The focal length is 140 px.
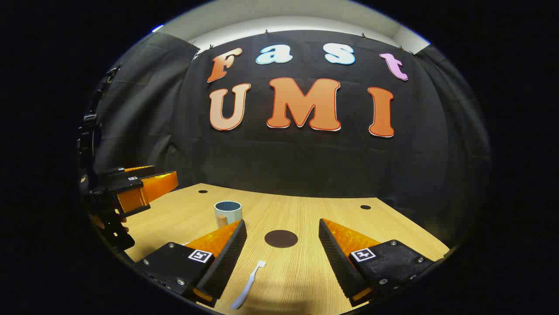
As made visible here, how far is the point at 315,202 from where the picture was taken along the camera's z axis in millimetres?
642

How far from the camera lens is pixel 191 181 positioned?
869mm

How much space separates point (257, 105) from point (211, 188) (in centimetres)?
61.1

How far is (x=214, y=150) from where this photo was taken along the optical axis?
0.794 metres

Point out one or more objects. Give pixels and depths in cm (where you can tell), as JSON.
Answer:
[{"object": "cup", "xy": [227, 213], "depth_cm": 34.1}, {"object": "dark round coaster", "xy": [281, 238], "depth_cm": 36.7}, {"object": "white toothbrush", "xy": [249, 285]}, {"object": "wooden desktop", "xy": [306, 271]}]

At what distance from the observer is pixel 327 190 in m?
0.685

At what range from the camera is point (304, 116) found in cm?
63.5

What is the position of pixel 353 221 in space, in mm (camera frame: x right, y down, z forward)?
(282, 263, 442)

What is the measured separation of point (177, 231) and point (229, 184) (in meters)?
0.513

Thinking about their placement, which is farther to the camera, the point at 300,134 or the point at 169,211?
the point at 300,134

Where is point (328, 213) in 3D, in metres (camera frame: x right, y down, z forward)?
(0.201, 0.250, 0.529)

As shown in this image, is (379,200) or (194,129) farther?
(194,129)

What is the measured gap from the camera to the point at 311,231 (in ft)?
1.339

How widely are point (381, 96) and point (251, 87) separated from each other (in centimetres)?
71.4

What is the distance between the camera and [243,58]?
66.9 centimetres

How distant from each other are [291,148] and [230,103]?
47.2 centimetres

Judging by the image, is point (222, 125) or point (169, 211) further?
point (222, 125)

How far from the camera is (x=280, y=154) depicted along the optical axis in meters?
0.702
